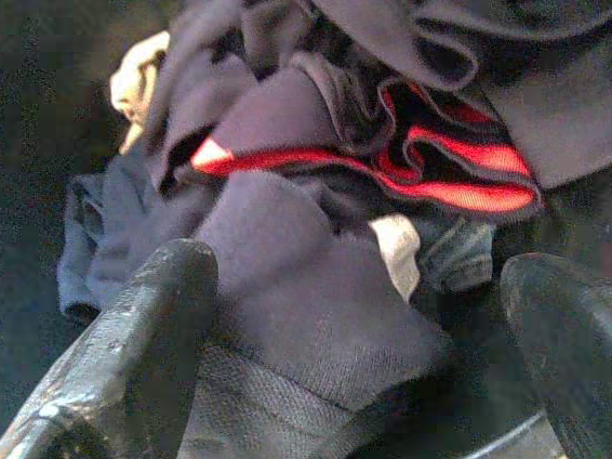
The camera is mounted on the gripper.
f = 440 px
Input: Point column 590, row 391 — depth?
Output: The camera's distance to point column 590, row 391 comes out to 2.7 inches.
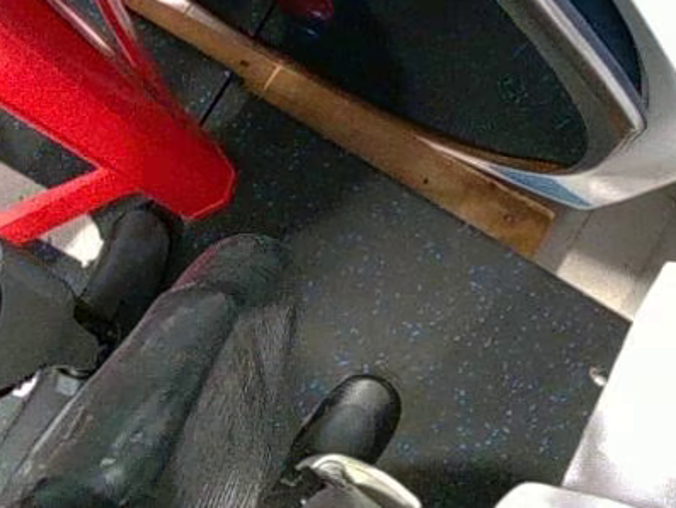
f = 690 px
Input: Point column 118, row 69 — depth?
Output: The camera's distance to point column 118, row 69 comes out to 18.5 inches.
